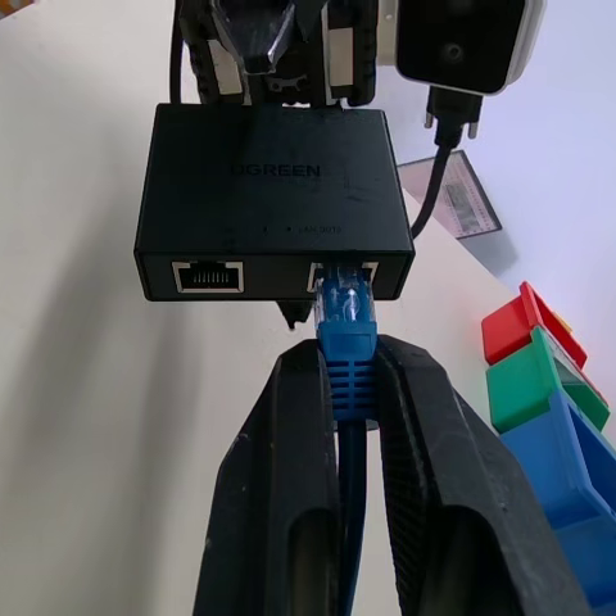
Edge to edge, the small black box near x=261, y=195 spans 6 centimeters.
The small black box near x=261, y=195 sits 12 centimeters from the camera.
